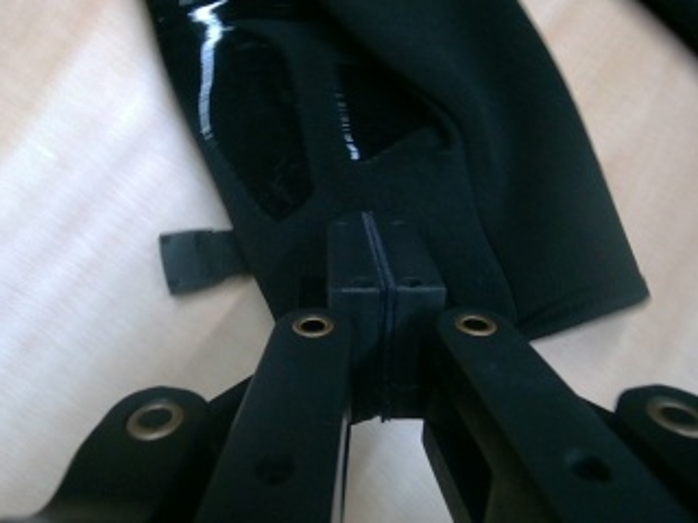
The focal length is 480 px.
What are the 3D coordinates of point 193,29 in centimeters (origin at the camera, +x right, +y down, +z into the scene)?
(-3.7, -5.5, 11.0)

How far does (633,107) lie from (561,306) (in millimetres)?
72

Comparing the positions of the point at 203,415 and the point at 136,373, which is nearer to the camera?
the point at 203,415

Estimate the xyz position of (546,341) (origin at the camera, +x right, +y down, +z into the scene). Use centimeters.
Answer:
(4.9, 2.0, 11.9)

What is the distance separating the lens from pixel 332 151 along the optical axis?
107mm

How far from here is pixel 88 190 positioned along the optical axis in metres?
0.109

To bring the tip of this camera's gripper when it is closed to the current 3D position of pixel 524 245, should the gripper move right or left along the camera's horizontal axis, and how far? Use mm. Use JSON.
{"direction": "right", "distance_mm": 35}

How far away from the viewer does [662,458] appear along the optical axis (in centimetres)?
5.4

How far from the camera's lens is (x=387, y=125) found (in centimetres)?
11.2

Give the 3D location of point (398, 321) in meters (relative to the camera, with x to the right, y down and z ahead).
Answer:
(0.008, 0.010, 0.082)

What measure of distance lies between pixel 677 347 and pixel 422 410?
8.5 cm

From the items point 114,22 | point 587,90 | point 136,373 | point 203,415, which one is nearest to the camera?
point 203,415

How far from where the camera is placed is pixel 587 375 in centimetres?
12.1

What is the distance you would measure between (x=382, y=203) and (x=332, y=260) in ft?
0.084

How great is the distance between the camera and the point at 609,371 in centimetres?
12.2

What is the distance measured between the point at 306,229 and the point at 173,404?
0.164 ft

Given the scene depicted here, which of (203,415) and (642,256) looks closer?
(203,415)

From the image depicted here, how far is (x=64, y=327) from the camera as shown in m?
0.100

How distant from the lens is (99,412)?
97 millimetres

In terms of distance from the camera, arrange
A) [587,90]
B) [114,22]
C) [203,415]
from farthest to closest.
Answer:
[587,90] > [114,22] > [203,415]

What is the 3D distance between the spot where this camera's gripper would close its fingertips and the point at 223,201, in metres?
0.040

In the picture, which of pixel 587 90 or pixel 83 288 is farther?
pixel 587 90

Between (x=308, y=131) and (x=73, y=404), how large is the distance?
77mm

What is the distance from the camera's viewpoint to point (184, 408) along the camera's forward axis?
6.1 cm

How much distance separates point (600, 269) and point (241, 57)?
0.101 metres

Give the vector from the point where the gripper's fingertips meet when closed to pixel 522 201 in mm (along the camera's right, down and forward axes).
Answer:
(35, -16, 3)

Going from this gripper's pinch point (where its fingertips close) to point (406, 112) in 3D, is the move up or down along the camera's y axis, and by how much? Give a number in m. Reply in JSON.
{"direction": "up", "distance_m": 0.038}
